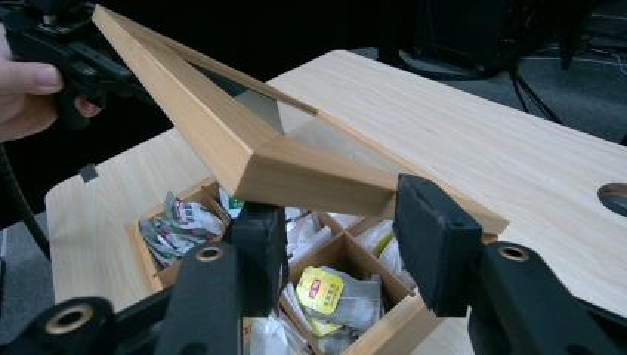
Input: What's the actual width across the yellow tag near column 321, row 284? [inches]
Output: Around 1.2 inches
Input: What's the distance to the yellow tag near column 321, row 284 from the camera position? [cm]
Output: Around 23.8 centimeters
